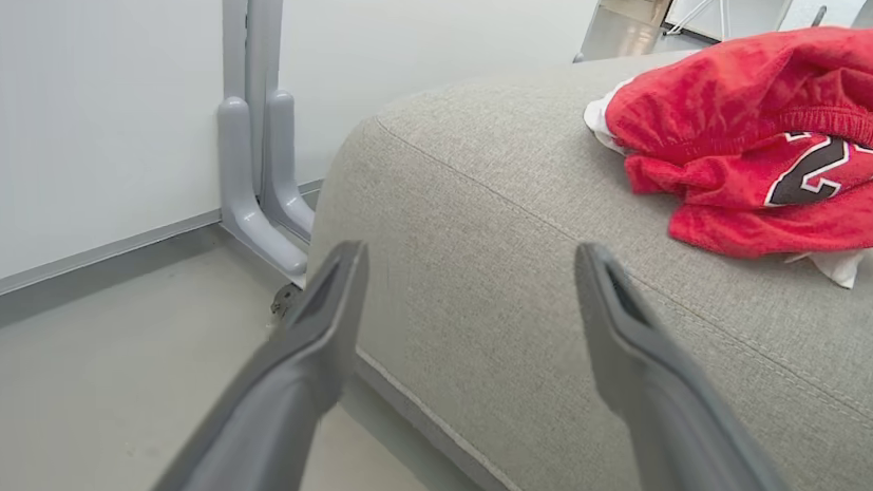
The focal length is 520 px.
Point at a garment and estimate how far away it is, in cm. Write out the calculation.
Pixel: (747, 125)
Edge pixels: (762, 35), (790, 253)
Apparent size = sqrt((790 - 762)**2 + (253 - 35)**2) = 220 px
Physical size ~ 14.2 cm
Distance = focal length * physical size / apparent size = 520 * 14.2 / 220 = 33.6 cm
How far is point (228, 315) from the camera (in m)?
0.63
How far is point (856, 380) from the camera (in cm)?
29.1
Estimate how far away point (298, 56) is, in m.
0.67
